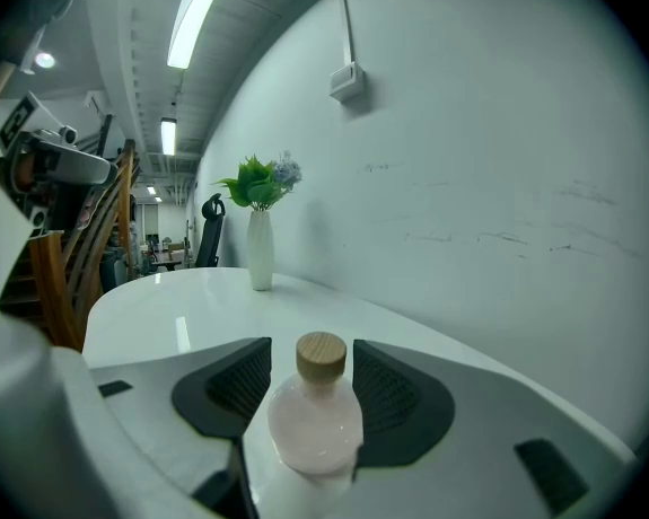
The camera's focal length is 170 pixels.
Query: Roughly how far is the glossy desk at x=182, y=314 from the vase at x=259, y=252 in the actual scene (cm)?
Result: Approximately 24cm
Query: Which is nearer to us in this shot, the glossy desk at x=182, y=314 or the vase at x=259, y=252?
Result: The glossy desk
Query: How far back from the lens is the surface at x=457, y=243 (cm)?
Result: Approximately 27cm
Query: I want to know how far the surface at x=160, y=232 is from the camera. Answer in cm.
Result: Approximately 410cm
Query: distance camera the surface at x=167, y=237
Answer in cm.
Result: Approximately 430cm
Query: Give the depth of the surface at x=176, y=340 relative to the camera. Answer in cm.
Result: Approximately 20cm
Query: Would you say the surface at x=445, y=246 is behind the surface at x=322, y=176, depth-wise, from the camera's view? (yes/no)
Result: No
